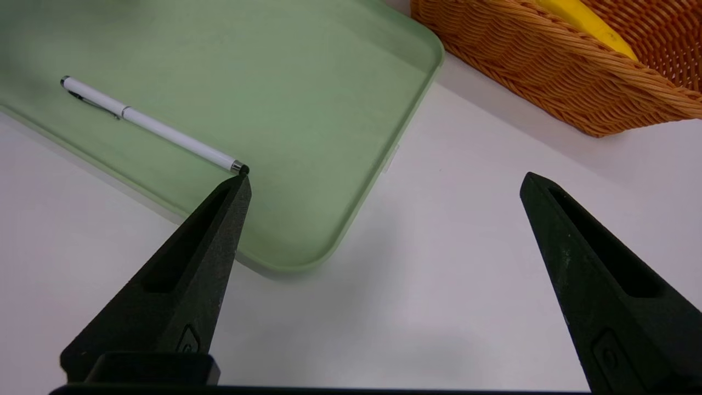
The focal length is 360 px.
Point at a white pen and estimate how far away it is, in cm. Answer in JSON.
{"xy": [81, 91], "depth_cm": 23.7}
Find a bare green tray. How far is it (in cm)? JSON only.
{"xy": [288, 80], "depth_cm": 28.7}
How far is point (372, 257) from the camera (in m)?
0.241
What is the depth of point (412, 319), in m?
0.229
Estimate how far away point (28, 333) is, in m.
0.183
